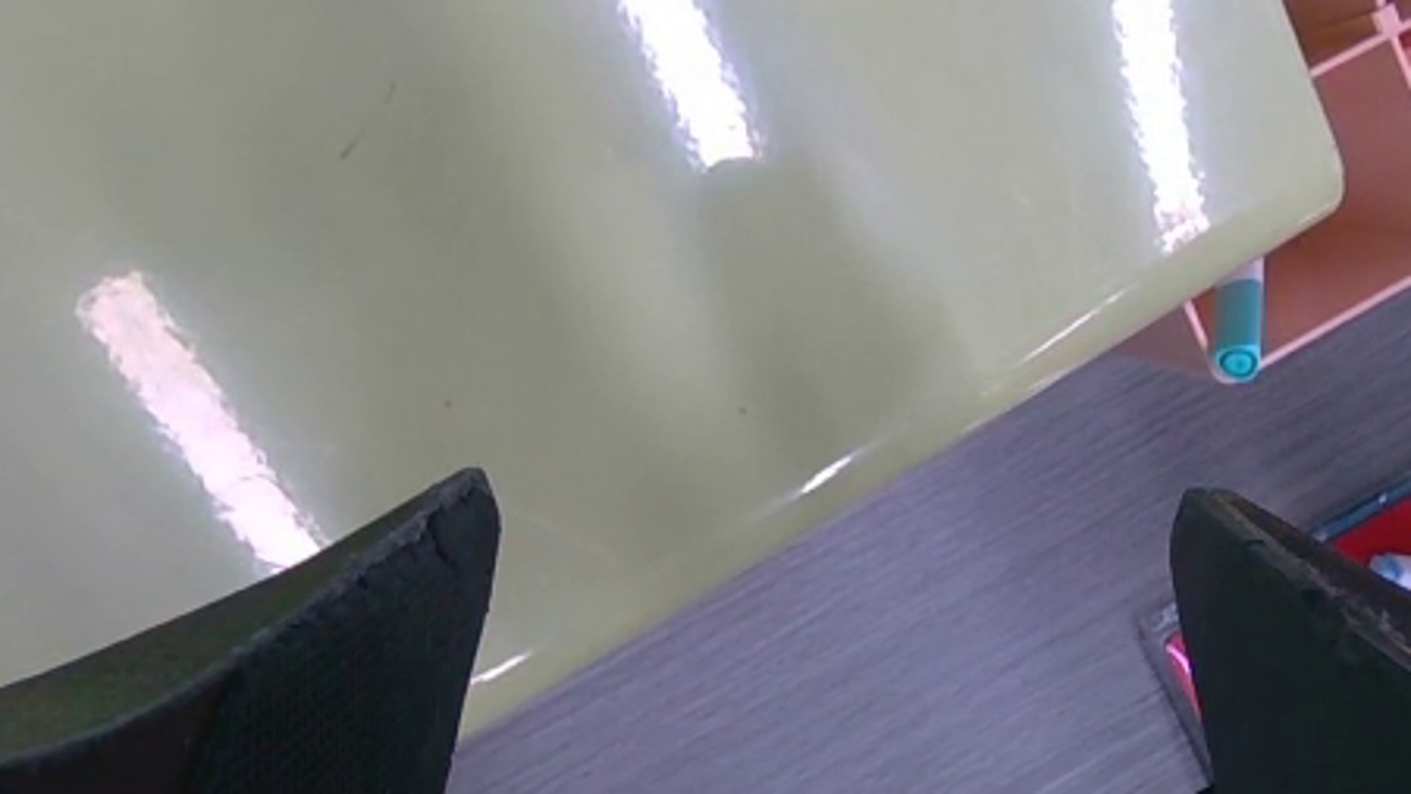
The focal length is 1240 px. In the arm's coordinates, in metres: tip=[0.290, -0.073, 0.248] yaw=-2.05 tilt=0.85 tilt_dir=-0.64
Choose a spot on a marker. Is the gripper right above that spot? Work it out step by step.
Marker: pixel (1243, 315)
Where the gripper would land: (796, 447)
Error right in the image ≈ 0.129 m
Error up in the image ≈ 0.020 m
Image right, in the arm's axes = (cos(yaw), sin(yaw)) = (cos(-2.05), sin(-2.05)) = (-0.461, -0.887)
Image up, in the arm's axes = (-sin(yaw), cos(yaw)) = (0.887, -0.461)
Move = error right × image right + error up × image up = 0.129 × (-0.461, -0.887) + 0.020 × (0.887, -0.461) = (-0.042, -0.124) m
New position = tip + move = (0.290, -0.073) + (-0.042, -0.124) = (0.248, -0.197) m
Length of the move = √((-0.042)² + (-0.124)²) = 0.131 m
Lined up (within 0.02 m)? 0.131 ≥ 0.02, so no
